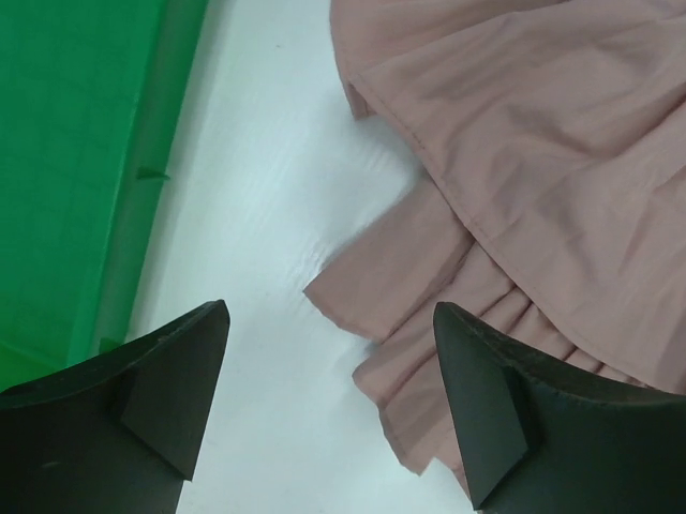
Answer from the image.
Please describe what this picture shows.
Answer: The picture shows a crumpled, dusty pink fabric lying on a pale surface beside a green plastic object, with two dark gripper fingers at the lower edge.
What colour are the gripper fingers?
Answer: The gripper fingers are dark grey to black.
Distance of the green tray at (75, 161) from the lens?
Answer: The distance from the camera to the green tray at (75, 161) is 25.9 centimetres.
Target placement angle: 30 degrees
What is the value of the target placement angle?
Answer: 30 degrees
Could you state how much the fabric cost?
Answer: The photo cannot show that.
